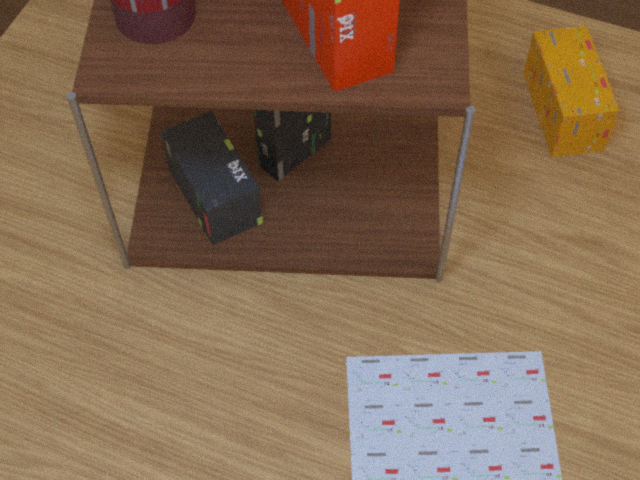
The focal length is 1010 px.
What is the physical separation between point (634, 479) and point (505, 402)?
0.15 m

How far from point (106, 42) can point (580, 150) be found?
0.59 meters

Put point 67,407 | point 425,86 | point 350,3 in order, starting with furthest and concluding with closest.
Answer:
point 67,407
point 425,86
point 350,3

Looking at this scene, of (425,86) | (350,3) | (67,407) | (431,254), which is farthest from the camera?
(431,254)

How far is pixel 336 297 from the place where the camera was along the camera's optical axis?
1.12 meters

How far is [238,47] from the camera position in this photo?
0.93 m

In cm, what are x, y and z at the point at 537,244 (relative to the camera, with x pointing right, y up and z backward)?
(25.0, -0.5, -115.9)

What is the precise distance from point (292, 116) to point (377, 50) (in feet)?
0.86

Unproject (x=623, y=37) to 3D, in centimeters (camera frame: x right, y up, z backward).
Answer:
(40.0, 26.7, -133.0)

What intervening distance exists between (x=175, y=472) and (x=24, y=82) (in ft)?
1.86

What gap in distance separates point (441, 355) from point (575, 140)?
12.62 inches

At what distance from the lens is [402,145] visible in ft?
4.01

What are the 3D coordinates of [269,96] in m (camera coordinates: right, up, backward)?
(-0.045, 0.127, -0.895)

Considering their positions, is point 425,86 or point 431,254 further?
point 431,254

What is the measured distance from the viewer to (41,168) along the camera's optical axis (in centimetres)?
122.1

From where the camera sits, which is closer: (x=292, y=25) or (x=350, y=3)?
(x=350, y=3)

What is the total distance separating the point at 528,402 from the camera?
1.05 metres

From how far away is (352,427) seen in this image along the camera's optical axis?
40.99 inches

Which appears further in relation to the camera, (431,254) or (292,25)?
(431,254)

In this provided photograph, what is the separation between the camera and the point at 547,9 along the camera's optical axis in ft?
4.46

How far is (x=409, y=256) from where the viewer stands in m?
1.14

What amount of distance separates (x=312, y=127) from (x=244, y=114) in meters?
0.12

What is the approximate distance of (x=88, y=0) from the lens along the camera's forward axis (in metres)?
1.37
